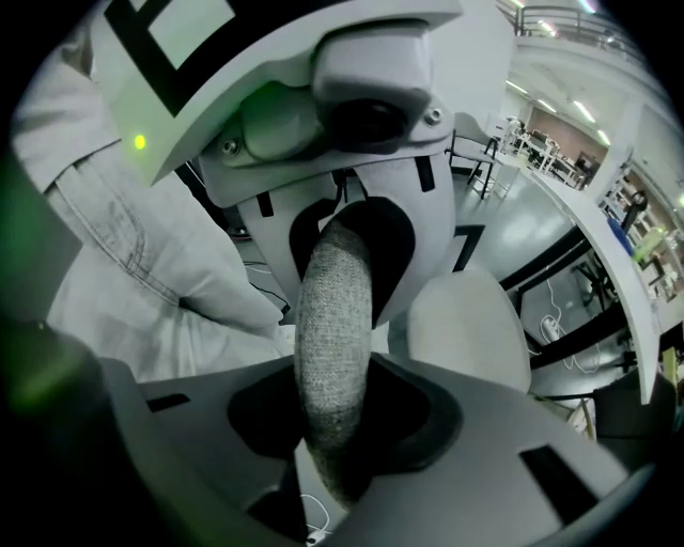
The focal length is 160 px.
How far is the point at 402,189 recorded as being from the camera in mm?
78

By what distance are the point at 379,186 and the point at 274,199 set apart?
0.06 meters

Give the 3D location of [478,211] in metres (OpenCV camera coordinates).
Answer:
(1.386, -0.653, 1.339)

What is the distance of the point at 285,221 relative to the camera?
9.1 centimetres

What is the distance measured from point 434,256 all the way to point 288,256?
9.8cm

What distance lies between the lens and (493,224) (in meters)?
1.25

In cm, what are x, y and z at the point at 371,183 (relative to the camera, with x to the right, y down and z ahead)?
(1.4, -4.8, 7.8)

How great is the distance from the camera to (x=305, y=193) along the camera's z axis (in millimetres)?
83

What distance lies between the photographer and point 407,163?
0.07m

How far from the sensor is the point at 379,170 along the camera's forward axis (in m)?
0.07

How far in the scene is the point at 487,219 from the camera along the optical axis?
1.28 m

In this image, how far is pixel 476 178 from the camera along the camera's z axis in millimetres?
1538

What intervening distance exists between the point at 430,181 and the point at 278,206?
8.7 cm

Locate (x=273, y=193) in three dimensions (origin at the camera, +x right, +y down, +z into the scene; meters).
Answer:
(-0.041, -0.045, 0.081)

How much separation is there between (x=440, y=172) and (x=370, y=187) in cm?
4.2

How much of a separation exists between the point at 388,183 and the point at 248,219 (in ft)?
0.28

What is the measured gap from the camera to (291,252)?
0.330ft
